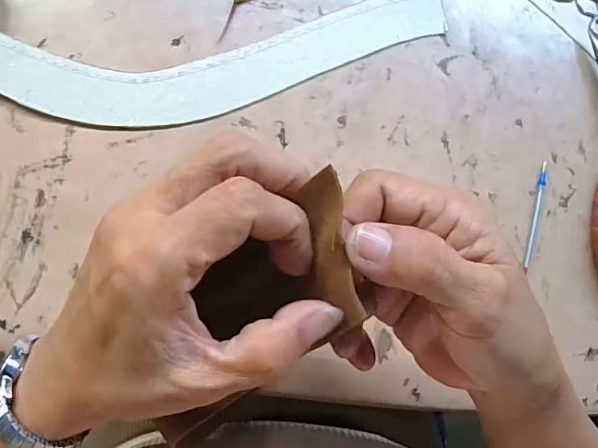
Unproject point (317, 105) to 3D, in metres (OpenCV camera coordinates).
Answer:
(0.010, -0.064, 0.259)

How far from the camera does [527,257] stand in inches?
10.51

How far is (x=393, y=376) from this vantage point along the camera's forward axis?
9.83 inches

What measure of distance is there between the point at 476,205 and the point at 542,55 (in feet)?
0.62

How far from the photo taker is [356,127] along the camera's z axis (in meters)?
0.26

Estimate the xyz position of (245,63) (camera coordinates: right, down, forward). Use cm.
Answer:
(-2.7, -8.7, 25.3)

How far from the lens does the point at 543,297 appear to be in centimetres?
26.9

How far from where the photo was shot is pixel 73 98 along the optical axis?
0.780ft

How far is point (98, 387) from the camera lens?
0.14 m

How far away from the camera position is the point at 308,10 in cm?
26.2

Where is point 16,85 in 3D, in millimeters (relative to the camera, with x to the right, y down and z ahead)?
(-152, -82, 231)

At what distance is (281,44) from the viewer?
25.6 centimetres

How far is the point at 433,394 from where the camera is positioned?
0.26 metres
